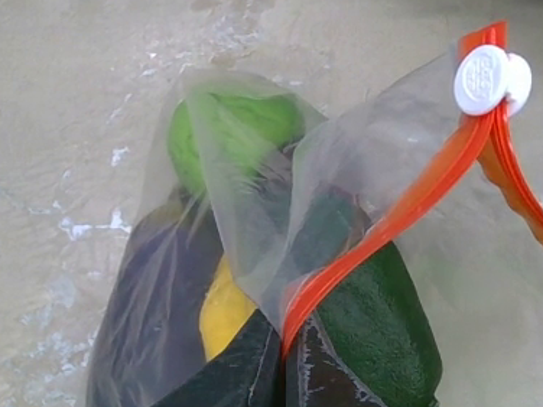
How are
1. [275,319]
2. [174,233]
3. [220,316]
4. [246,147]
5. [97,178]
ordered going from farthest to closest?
[97,178], [174,233], [246,147], [220,316], [275,319]

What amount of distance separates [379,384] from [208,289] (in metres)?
0.115

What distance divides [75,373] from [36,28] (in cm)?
20.1

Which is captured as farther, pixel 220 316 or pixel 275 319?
pixel 220 316

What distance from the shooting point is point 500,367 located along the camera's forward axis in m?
0.340

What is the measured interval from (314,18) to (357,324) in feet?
0.707

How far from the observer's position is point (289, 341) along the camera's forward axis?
0.376 feet

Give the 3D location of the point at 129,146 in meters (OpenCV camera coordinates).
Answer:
(-0.081, -0.033, 0.366)

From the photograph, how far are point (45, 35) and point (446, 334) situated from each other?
0.290m

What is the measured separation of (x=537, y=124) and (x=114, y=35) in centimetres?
25.2

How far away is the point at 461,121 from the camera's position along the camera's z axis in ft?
0.460

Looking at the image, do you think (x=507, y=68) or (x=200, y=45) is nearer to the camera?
(x=507, y=68)

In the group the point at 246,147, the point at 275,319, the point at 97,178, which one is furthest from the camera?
the point at 97,178

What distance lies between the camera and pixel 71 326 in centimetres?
35.8

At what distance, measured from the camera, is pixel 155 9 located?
14.67 inches

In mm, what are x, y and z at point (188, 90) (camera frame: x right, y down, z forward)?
(-47, -65, 366)

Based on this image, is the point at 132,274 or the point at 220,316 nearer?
the point at 220,316

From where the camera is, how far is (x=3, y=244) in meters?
0.365

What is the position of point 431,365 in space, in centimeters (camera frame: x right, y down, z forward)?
(5.8, 5.9, 22.1)

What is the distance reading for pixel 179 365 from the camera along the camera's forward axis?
30.3cm

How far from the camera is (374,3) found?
36.4cm

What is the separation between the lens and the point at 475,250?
0.347 m

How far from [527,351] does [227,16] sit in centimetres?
25.9
